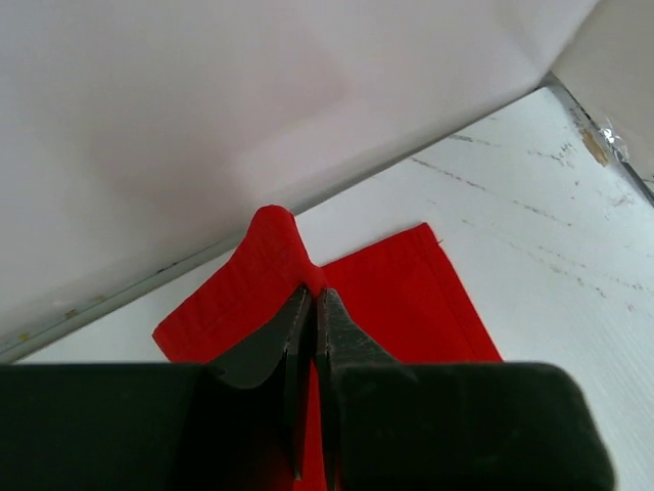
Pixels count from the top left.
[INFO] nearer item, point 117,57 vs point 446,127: point 117,57
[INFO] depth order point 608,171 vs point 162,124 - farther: point 608,171
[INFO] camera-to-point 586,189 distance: 276 mm
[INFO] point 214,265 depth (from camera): 275 mm
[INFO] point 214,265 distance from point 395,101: 158 mm
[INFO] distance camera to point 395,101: 228 mm
